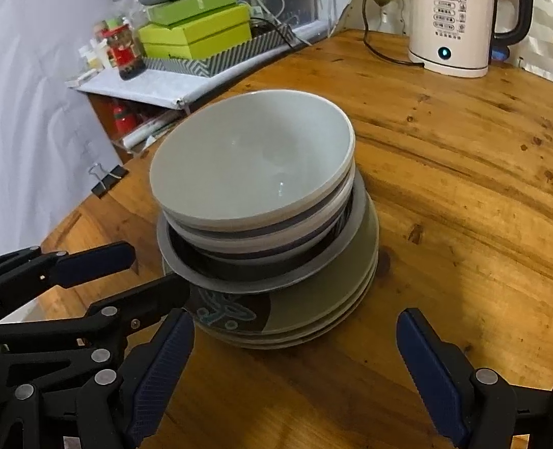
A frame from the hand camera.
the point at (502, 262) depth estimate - 18.9cm.
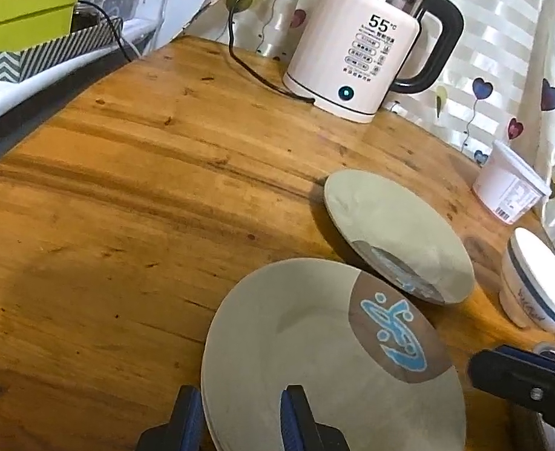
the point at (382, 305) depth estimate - 21.1cm.
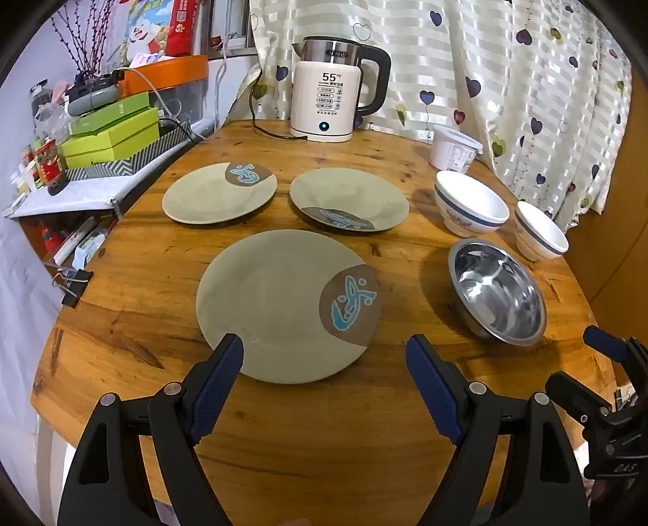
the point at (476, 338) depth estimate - 19.7cm.
